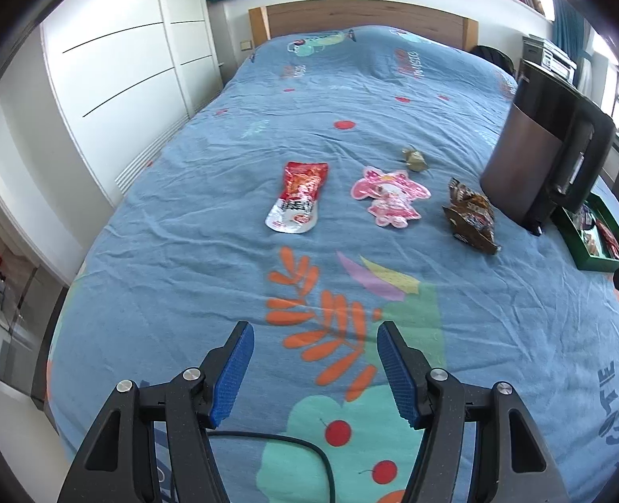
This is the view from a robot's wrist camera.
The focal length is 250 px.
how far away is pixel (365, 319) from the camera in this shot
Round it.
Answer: 0.21 m
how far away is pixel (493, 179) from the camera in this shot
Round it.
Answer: 0.29 m
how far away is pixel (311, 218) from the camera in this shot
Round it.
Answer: 0.29 m
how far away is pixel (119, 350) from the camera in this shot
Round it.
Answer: 0.21 m
